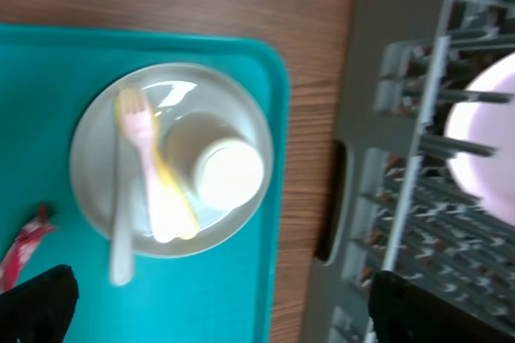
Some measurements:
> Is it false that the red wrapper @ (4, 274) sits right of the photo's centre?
yes
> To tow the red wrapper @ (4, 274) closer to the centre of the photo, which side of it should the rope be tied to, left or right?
right
